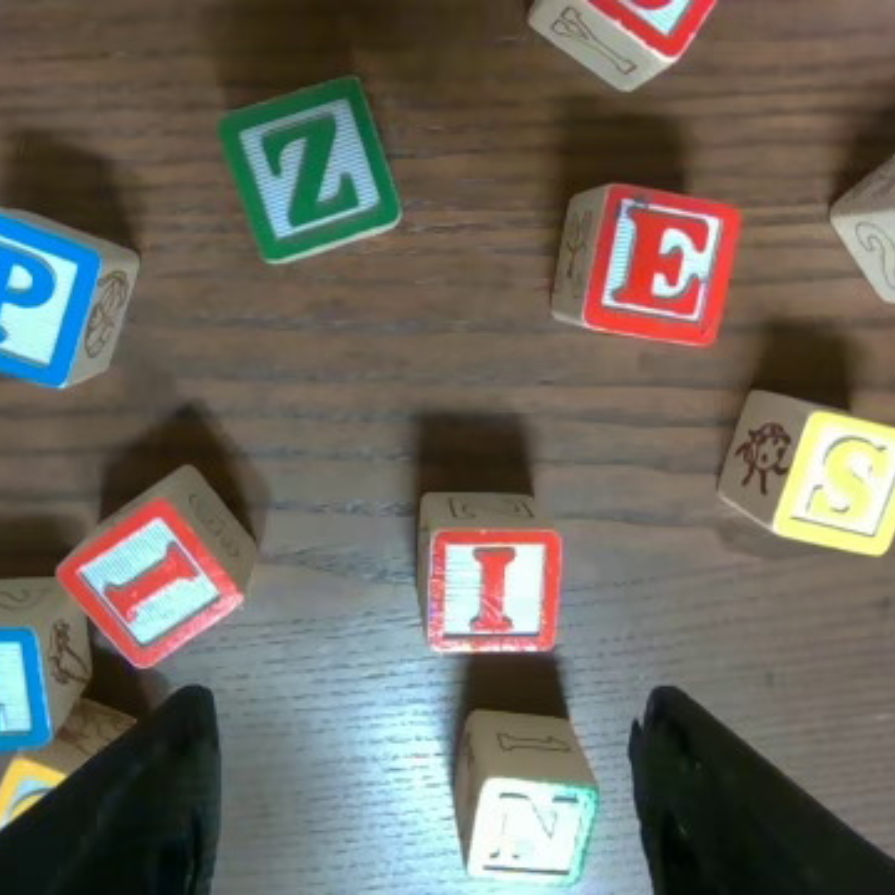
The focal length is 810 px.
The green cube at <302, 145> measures 1.1 inches across.
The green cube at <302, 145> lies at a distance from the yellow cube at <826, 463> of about 5.3 inches.
